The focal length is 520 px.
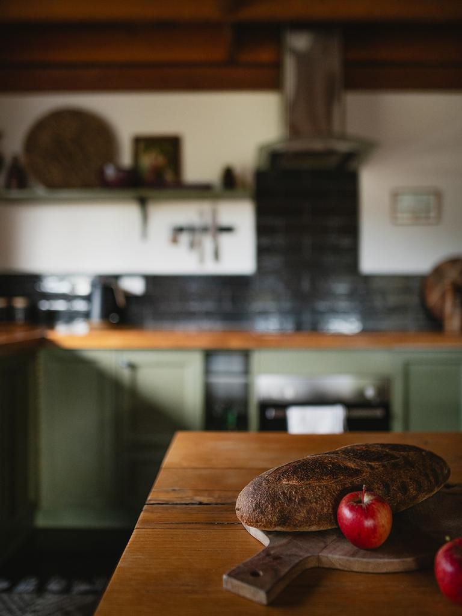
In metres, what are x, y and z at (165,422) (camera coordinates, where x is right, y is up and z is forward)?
(-0.34, -0.60, 2.70)

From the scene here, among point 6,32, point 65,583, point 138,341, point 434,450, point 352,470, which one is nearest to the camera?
point 352,470

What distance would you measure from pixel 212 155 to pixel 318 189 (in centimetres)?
73

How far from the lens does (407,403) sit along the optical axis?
105 inches

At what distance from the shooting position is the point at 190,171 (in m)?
3.43

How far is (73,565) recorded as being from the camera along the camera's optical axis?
240 centimetres

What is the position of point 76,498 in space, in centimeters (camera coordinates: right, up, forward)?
(-80, -99, 269)

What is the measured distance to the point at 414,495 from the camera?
30.3 inches

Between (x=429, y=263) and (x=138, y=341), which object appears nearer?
(x=138, y=341)

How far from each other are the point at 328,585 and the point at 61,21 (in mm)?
3316

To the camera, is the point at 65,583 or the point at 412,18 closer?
the point at 65,583

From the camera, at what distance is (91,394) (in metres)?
2.70

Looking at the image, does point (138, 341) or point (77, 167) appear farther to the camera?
point (77, 167)

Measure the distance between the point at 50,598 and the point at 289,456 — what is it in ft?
5.12

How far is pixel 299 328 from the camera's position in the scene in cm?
340

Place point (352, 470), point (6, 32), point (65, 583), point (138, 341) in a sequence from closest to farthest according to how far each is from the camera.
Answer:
1. point (352, 470)
2. point (65, 583)
3. point (138, 341)
4. point (6, 32)

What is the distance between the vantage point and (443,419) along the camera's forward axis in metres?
2.68

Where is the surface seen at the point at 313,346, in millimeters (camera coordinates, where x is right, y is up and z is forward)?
(424, -196, 2660)

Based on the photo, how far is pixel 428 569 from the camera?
25.4 inches

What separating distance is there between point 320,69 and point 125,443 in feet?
8.00

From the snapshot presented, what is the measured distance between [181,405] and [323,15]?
2.31 m

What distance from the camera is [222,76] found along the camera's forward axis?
11.3 ft

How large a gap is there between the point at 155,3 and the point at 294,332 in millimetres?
2022
